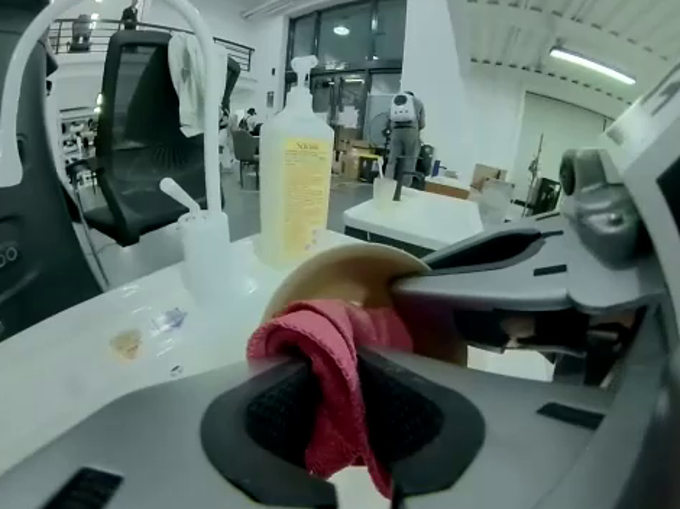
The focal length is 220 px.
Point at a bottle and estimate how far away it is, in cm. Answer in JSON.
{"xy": [297, 139], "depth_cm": 27.1}
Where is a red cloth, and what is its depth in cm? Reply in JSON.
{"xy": [326, 330], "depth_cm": 9.2}
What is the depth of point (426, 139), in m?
4.111
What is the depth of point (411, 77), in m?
3.770
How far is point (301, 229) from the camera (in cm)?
33.1
